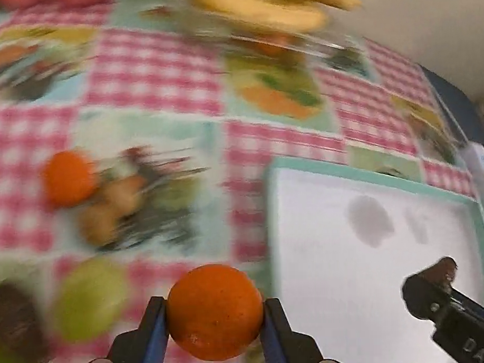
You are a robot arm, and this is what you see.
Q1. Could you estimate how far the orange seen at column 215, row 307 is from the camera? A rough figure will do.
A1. about 10 centimetres

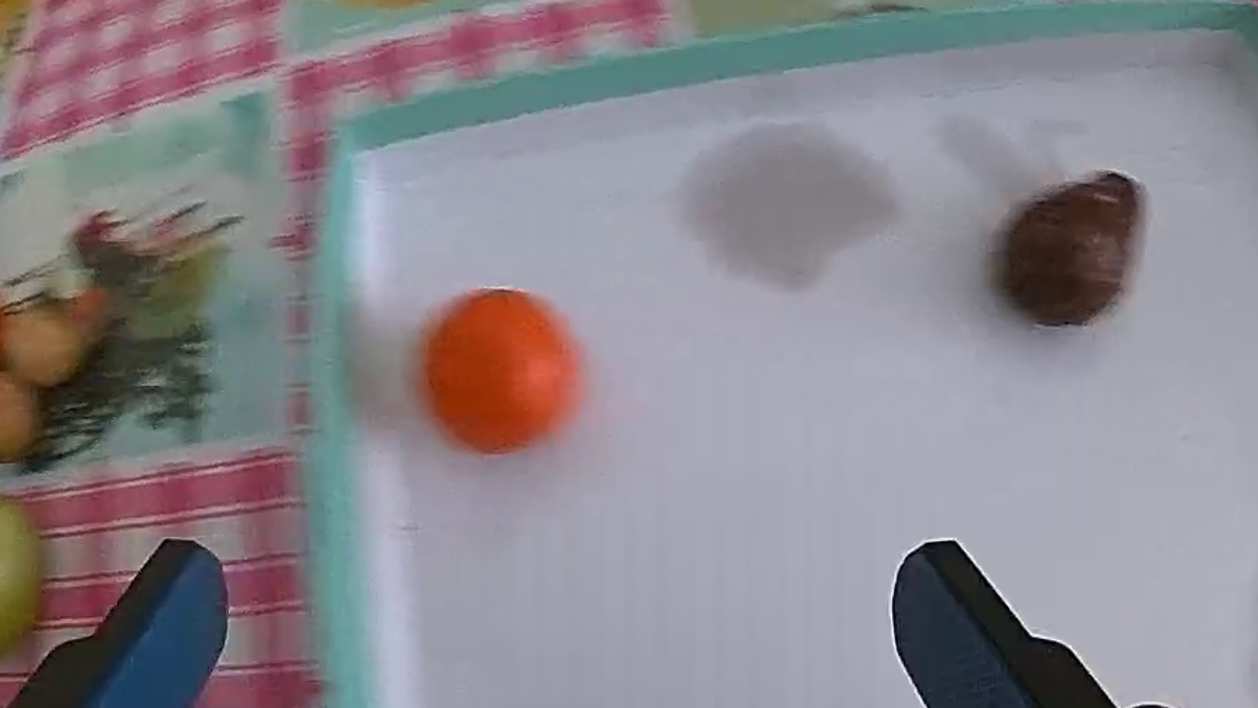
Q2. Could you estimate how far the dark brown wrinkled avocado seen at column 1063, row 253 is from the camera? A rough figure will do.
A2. about 17 centimetres

